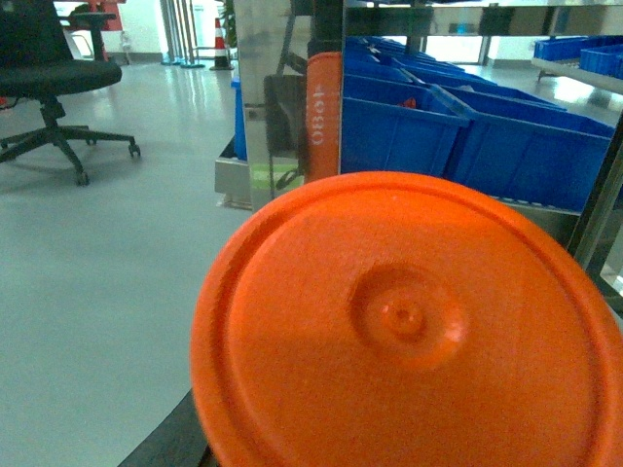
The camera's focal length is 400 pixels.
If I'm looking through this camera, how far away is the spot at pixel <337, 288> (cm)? It's roughly 7.6 centimeters from the lens.
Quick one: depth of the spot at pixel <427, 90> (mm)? It's 1036 millimeters away.
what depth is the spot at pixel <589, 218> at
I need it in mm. Looks like 789 millimeters.
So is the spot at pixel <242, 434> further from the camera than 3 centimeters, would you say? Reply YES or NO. YES
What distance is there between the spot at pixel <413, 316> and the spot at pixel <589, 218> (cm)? Around 89.6 centimeters, point to point.
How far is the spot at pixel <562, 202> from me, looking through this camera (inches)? Roughly 35.3 inches from the viewpoint.
